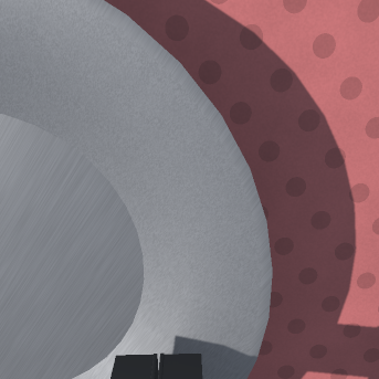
The plate at pixel (x=45, y=224) is at a depth of 0.14 m.
Between the surface at (x=364, y=378) and the surface at (x=252, y=138), the nearer to the camera turns out to be the surface at (x=252, y=138).
The camera is separated from the surface at (x=28, y=125) by 0.13 m.
How much farther the surface at (x=28, y=267) is than the surface at (x=66, y=76) from the camera: 0.03 m.
Relative to the camera, the surface at (x=79, y=115) sits at a depth of 0.12 m.
The image puts the surface at (x=152, y=23) at a depth of 0.12 m.
